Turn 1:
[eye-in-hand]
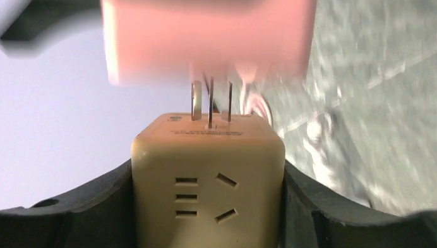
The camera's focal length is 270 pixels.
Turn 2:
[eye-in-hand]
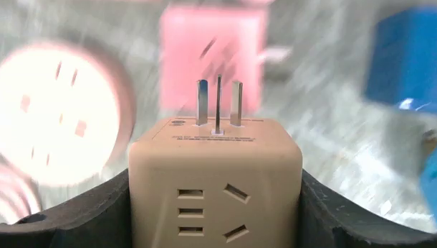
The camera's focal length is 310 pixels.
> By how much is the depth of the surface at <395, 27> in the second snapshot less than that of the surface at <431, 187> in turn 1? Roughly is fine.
6 centimeters
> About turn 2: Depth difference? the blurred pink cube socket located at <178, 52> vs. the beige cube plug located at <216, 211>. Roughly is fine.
9 centimeters
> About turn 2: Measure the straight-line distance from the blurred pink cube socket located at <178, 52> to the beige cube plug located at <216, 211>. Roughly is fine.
11 centimeters
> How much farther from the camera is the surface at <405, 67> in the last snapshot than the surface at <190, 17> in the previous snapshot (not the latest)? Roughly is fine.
10 centimeters
